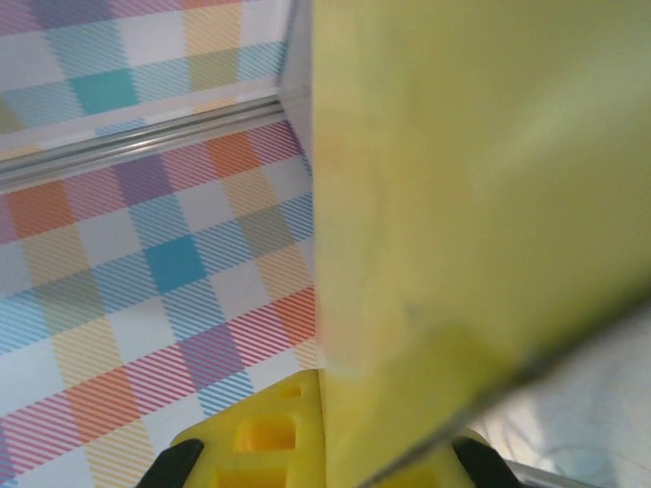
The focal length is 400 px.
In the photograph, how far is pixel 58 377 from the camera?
24.11 inches

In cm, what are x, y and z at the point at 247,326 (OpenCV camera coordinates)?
(-12.8, 14.3, 70.2)

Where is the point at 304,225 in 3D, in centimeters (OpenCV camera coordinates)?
(-3.2, -4.0, 78.5)

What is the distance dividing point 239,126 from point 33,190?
38.6 cm

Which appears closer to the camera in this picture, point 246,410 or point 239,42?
point 246,410

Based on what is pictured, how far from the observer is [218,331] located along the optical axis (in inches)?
27.10

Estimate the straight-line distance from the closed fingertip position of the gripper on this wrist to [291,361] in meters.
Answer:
0.633

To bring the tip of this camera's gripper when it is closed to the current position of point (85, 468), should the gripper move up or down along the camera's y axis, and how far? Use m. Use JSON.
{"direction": "down", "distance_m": 0.294}

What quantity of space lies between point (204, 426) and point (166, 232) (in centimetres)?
70.5

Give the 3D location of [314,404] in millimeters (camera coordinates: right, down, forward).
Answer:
(-1, 30, 76)

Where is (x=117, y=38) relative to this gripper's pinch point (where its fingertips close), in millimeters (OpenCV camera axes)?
(-283, -322, 455)

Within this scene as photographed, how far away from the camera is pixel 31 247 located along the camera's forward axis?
0.660m

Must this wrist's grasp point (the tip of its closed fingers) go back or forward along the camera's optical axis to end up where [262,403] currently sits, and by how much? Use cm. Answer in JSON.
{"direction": "back", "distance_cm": 1.8}

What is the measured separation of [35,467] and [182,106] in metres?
0.620

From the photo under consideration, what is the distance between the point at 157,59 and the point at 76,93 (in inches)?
5.19

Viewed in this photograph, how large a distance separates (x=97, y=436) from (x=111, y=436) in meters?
0.020

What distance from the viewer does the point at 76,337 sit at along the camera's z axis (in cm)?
63.6

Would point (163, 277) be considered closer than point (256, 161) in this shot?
Yes

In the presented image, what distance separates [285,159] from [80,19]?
0.408 m

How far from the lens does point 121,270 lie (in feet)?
2.239

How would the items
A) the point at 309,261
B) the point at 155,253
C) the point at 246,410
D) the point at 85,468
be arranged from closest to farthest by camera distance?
the point at 246,410 → the point at 85,468 → the point at 155,253 → the point at 309,261

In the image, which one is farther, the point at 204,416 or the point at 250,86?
the point at 250,86

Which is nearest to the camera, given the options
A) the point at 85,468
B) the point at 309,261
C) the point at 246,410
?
the point at 246,410

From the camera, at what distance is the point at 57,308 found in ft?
2.106

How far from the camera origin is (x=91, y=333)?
64.2cm

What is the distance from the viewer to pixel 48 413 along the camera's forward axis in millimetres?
595

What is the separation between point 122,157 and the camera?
0.741 m
